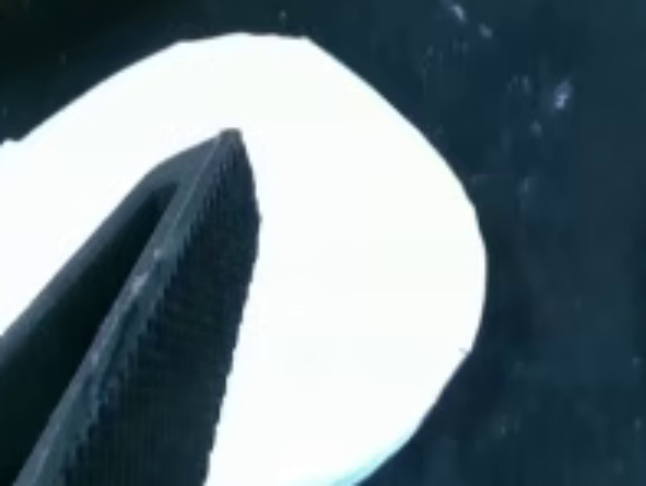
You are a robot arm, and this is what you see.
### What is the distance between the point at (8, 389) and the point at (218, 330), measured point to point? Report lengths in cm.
Just about 2.6 centimeters.

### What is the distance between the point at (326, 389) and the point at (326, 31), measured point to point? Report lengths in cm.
Just about 9.7 centimeters.

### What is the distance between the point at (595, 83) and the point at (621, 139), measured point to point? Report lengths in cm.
Just about 1.7 centimeters.

